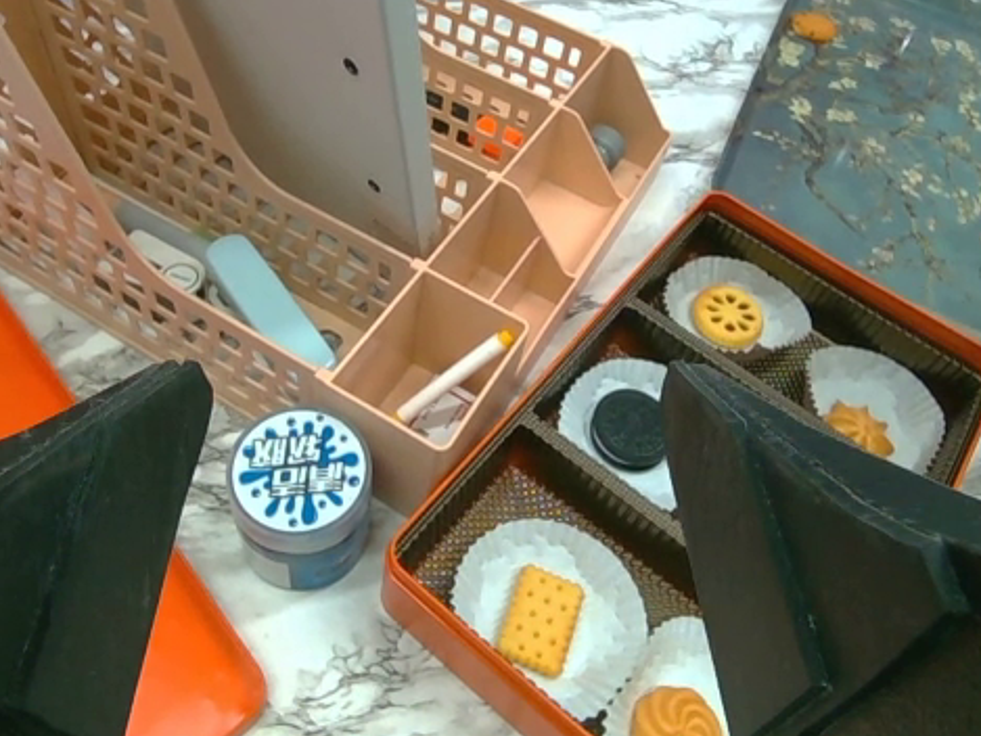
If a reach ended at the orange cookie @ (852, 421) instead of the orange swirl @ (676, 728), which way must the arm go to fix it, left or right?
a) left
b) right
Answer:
a
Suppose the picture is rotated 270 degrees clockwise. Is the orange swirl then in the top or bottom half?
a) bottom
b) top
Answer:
b
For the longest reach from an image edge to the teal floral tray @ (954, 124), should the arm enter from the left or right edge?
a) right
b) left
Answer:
b
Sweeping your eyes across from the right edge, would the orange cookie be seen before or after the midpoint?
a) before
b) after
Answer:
a
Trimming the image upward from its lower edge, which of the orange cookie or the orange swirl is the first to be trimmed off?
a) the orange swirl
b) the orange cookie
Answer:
a
